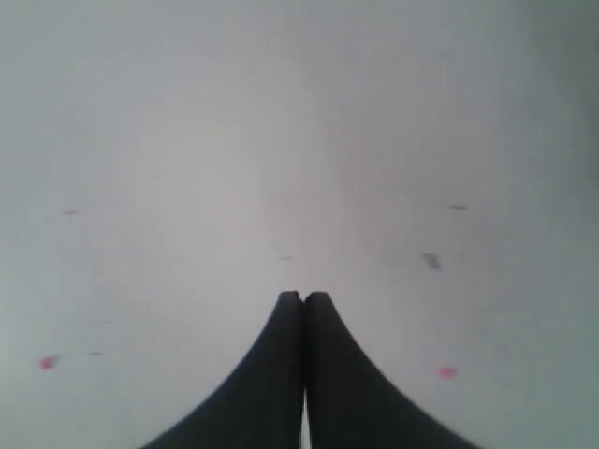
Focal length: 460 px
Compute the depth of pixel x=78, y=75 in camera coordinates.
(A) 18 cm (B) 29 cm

(A) 18 cm

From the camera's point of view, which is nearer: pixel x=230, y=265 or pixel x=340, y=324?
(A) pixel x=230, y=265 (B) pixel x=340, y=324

(B) pixel x=340, y=324

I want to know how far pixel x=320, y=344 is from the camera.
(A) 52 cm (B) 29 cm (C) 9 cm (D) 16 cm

(C) 9 cm

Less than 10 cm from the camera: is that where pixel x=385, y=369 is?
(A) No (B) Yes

(A) No

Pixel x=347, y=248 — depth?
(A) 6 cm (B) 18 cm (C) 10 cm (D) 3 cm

(B) 18 cm

